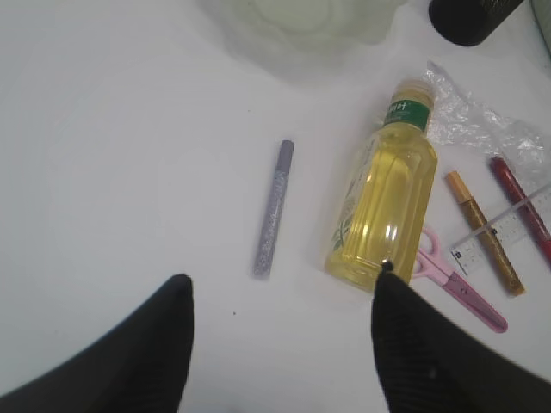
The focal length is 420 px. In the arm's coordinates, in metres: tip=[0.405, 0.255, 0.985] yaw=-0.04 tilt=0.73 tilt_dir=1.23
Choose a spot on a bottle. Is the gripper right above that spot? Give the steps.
Bottle: pixel (381, 219)
Where the gripper would land: (205, 328)
Gap right in the image: about 0.126 m
Gap up in the image: about 0.080 m
Image right, in the arm's axes = (cos(yaw), sin(yaw)) = (cos(-0.04), sin(-0.04)) = (0.999, -0.040)
Image up, in the arm's axes = (-sin(yaw), cos(yaw)) = (0.040, 0.999)
Move = gap right * image right + gap up * image up = 0.126 * (0.999, -0.040) + 0.080 * (0.040, 0.999) = (0.129, 0.075) m
Target = tip + move = (0.405, 0.255) + (0.129, 0.075) = (0.534, 0.330) m
Length of the move = sqrt(0.129^2 + 0.075^2) = 0.149 m
Lined up (within 0.02 m)? 0.149 >= 0.02, so no
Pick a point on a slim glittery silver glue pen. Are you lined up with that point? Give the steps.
Slim glittery silver glue pen: pixel (270, 227)
Where the gripper would land: (205, 328)
Gap right in the image: about 0.049 m
Gap up in the image: about 0.080 m
Image right, in the arm's axes = (cos(yaw), sin(yaw)) = (cos(-0.04), sin(-0.04)) = (0.999, -0.040)
Image up, in the arm's axes = (-sin(yaw), cos(yaw)) = (0.040, 0.999)
Move = gap right * image right + gap up * image up = 0.049 * (0.999, -0.040) + 0.080 * (0.040, 0.999) = (0.052, 0.078) m
Target = tip + move = (0.405, 0.255) + (0.052, 0.078) = (0.457, 0.333) m
Length of the move = sqrt(0.052^2 + 0.078^2) = 0.094 m
Lined up (within 0.02 m)? 0.094 >= 0.02, so no
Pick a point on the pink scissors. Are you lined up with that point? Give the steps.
Pink scissors: pixel (435, 267)
Where the gripper would land: (205, 328)
Gap right in the image: about 0.200 m
Gap up in the image: about 0.054 m
Image right, in the arm's axes = (cos(yaw), sin(yaw)) = (cos(-0.04), sin(-0.04)) = (0.999, -0.040)
Image up, in the arm's axes = (-sin(yaw), cos(yaw)) = (0.040, 0.999)
Move = gap right * image right + gap up * image up = 0.200 * (0.999, -0.040) + 0.054 * (0.040, 0.999) = (0.202, 0.046) m
Target = tip + move = (0.405, 0.255) + (0.202, 0.046) = (0.607, 0.301) m
Length of the move = sqrt(0.202^2 + 0.046^2) = 0.207 m
Lined up (within 0.02 m)? 0.207 >= 0.02, so no
